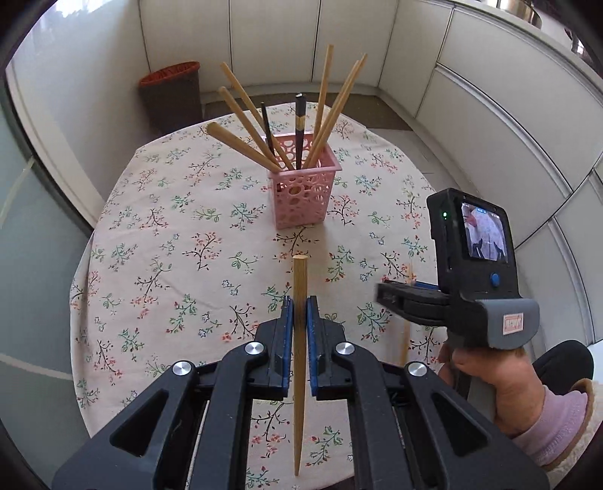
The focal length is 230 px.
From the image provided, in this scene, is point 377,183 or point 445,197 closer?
point 445,197

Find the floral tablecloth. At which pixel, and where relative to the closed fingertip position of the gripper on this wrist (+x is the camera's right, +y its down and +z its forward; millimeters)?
[170,245], offset (-181, -37, 153)

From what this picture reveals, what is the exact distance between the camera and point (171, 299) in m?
0.247

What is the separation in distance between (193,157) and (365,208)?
1.034 feet

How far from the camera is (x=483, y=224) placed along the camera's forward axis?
13.4 centimetres

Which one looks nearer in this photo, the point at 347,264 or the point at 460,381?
the point at 460,381

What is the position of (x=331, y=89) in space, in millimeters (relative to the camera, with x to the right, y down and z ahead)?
(167, -881, 1085)

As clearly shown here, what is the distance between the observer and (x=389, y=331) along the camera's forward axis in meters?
0.248

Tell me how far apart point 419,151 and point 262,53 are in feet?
2.843

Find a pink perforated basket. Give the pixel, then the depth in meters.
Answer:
(302, 189), 0.248 meters

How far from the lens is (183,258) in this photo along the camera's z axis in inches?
10.89

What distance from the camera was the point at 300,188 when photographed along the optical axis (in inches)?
9.75

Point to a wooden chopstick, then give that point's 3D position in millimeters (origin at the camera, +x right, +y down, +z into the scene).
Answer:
[300, 271], at (0, 13, 123)

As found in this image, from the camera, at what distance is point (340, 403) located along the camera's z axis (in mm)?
204

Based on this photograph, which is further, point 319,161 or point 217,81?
point 217,81

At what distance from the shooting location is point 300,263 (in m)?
0.124

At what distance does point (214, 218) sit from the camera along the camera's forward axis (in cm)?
31.1

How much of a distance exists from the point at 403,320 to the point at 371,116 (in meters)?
1.082

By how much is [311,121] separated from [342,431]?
0.525 m

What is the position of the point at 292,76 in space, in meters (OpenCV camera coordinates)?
(-0.046, -0.871, 0.956)
